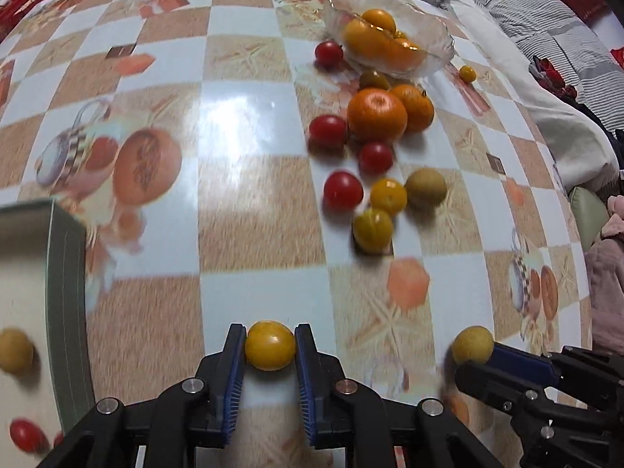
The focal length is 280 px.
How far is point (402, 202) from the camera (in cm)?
13.9
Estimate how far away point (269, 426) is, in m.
0.12
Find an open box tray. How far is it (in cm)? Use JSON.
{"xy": [65, 269], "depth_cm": 10.3}
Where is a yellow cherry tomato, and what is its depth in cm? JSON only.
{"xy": [270, 348], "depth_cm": 11.0}
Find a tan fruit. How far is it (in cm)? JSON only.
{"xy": [426, 186], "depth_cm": 14.0}
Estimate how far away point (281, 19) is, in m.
0.19
